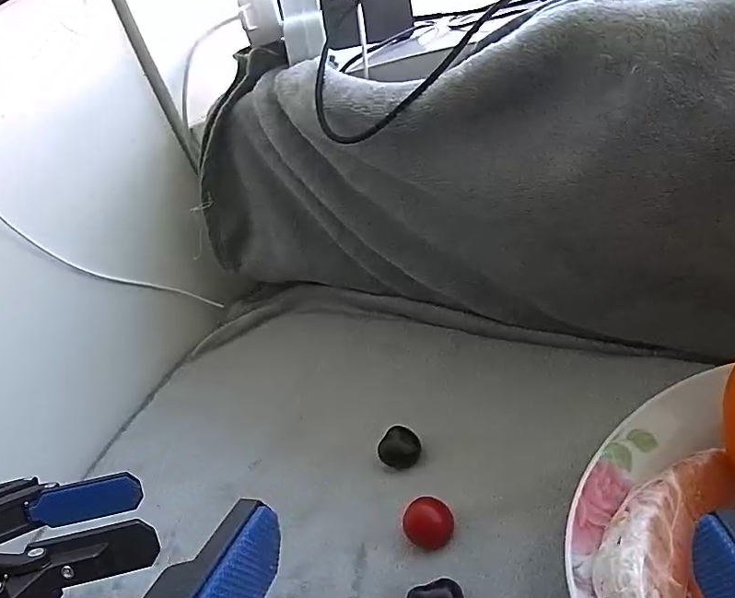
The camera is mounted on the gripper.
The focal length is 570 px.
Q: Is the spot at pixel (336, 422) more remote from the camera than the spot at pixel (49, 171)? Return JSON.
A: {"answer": false}
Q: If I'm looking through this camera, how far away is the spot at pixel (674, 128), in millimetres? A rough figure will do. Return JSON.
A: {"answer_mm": 199}
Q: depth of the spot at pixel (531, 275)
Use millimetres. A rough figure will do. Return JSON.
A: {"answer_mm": 311}
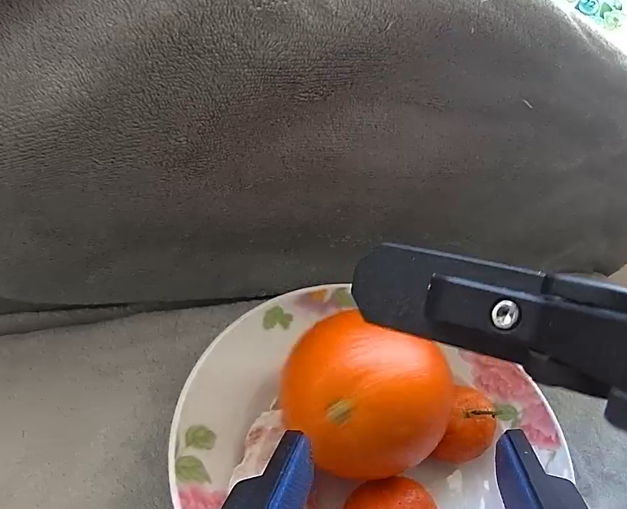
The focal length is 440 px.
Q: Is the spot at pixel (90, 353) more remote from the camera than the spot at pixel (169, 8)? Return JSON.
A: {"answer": true}
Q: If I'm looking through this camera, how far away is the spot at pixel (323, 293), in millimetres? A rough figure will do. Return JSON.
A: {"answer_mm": 209}
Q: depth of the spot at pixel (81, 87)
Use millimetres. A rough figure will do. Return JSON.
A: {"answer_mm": 113}
